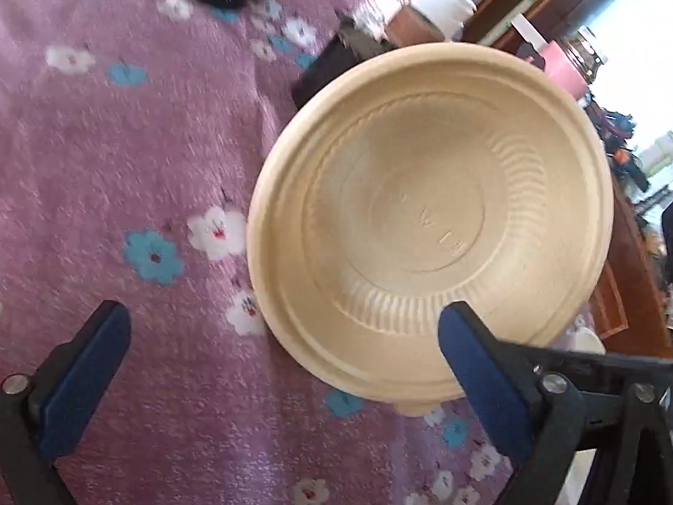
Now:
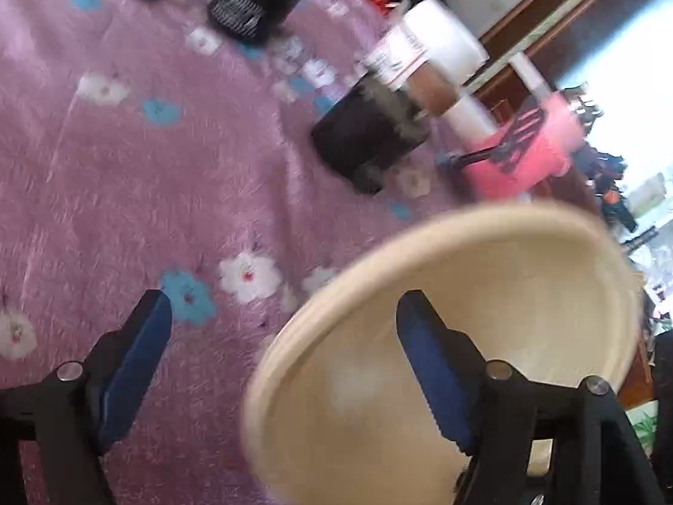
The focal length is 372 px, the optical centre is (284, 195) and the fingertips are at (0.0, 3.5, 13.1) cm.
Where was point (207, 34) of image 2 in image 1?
[181, 1]
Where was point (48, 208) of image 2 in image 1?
[14, 176]
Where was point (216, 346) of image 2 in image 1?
[185, 306]
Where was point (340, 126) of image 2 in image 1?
[320, 77]
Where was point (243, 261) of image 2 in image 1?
[212, 217]
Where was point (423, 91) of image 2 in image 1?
[402, 34]
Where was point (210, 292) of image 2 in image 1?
[178, 250]
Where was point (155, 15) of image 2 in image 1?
out of view
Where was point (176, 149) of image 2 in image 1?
[143, 110]
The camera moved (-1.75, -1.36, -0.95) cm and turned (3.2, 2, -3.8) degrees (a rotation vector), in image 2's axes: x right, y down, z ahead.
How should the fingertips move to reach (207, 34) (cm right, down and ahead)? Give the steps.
Match in image 1: (181, 1)
Lens distortion: too large to triangulate
Estimated depth ≈ 24.2 cm
Right of the camera ≈ -5.5 cm
Down from the camera ≈ -11.4 cm
From the fingertips = (right, down, depth) − fingertips = (-5.5, -11.4, 24.2) − (0.0, 3.5, 13.1) = (-5.5, -14.9, 11.1) cm
If I closed now, would that point be between the fingertips? no
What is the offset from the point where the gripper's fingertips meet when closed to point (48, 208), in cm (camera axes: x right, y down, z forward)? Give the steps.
Match in image 1: (14, 176)
Lens distortion: too large to triangulate
Estimated depth ≈ 12.4 cm
Right of the camera ≈ -9.2 cm
Down from the camera ≈ 0.5 cm
From the fingertips = (right, down, depth) − fingertips = (-9.2, 0.5, 12.4) − (0.0, 3.5, 13.1) = (-9.2, -3.0, -0.7) cm
If I closed now, would that point be between the fingertips? no
